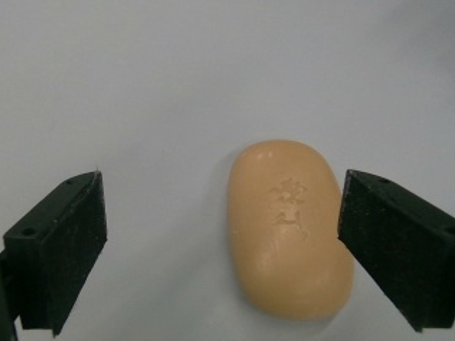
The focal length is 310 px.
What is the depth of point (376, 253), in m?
0.08
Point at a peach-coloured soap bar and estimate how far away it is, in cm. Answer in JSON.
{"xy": [293, 262], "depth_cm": 13.5}
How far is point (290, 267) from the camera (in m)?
0.14
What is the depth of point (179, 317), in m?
0.15
